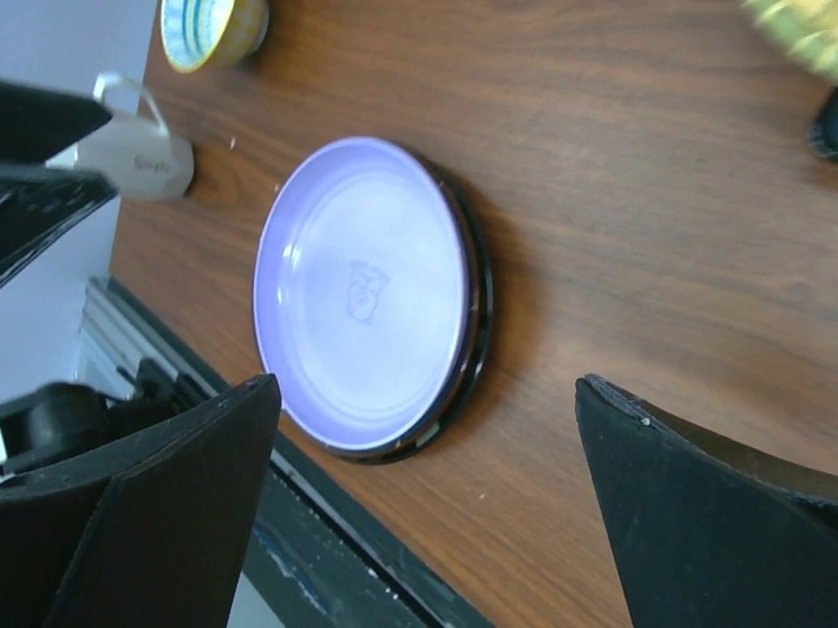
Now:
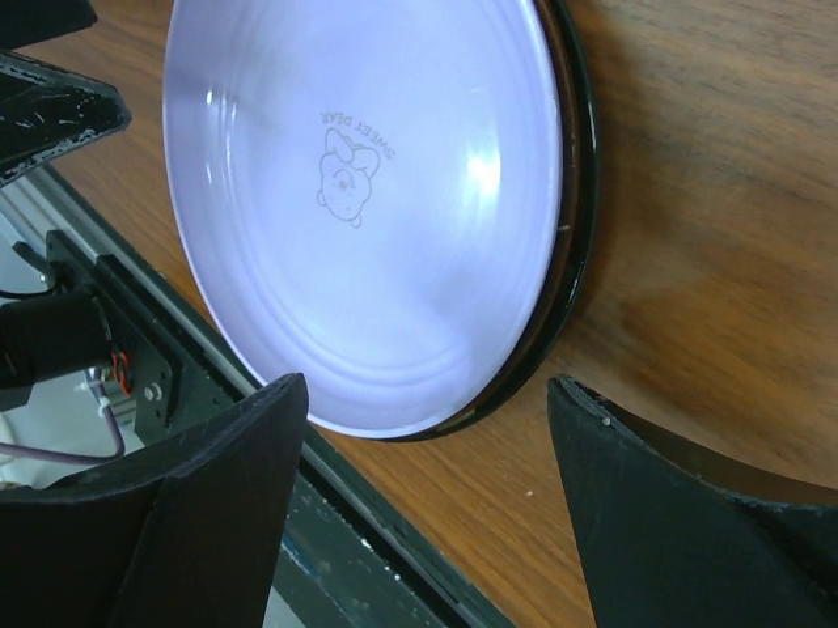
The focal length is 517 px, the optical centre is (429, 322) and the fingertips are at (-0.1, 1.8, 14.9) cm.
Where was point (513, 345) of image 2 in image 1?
[451, 369]
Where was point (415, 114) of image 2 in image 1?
[402, 259]
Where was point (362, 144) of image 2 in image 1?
[372, 277]
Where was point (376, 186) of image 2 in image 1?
[380, 300]
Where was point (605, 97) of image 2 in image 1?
[497, 247]
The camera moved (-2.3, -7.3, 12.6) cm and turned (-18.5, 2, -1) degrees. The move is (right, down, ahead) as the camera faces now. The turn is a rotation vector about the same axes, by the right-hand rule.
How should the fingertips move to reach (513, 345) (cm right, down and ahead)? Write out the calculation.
Same point in image 1: (451, 369)
Lens distortion: small
Without the rotation = (451, 369) rotated by (18.5, -2, 1) degrees = (434, 200)
Disparity in y = 200 - 345 = -145 px
Pixels from centre = 200 - 322 = -122 px
Depth = (focal length * move down - pixels from centre * move ahead) / disparity = (517 * (-7.3) - (-122) * 12.6) / (-145) = (-3774.1 - (-1537.2)) / (-145) = -2236.9 / (-145) = 15.4 cm
Right of the camera = (x - centre x) * depth / focal length = (513 - 429) * 15.4 / 517 = 2.5 cm
Down from the camera = (y - centre y) * depth / focal length = (345 - 322) * 15.4 / 517 = 0.7 cm
Offset = (right, down, depth) - fingertips = (2.5, 0.7, 15.4) - (-0.1, 1.8, 14.9) = (2.6, -1.1, 0.5) cm
If I closed now, would that point be between the fingertips? maybe
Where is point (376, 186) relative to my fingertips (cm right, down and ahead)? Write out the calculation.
Same point in image 1: (380, 300)
Lens distortion: small
Without the rotation = (380, 300) rotated by (18.5, -2, 1) degrees = (359, 123)
Disparity in y = 123 - 186 = -63 px
Pixels from centre = 123 - 322 = -199 px
Depth = (focal length * move down - pixels from centre * move ahead) / disparity = (517 * (-7.3) - (-199) * 12.6) / (-63) = (-3774.1 - (-2507.4)) / (-63) = -1266.7 / (-63) = 20.1 cm
Right of the camera = (x - centre x) * depth / focal length = (376 - 429) * 20.1 / 517 = -2.1 cm
Down from the camera = (y - centre y) * depth / focal length = (186 - 322) * 20.1 / 517 = -5.3 cm
Offset = (right, down, depth) - fingertips = (-2.1, -5.3, 20.1) - (-0.1, 1.8, 14.9) = (-2.0, -7.1, 5.2) cm
If I closed now, would that point be between the fingertips? no
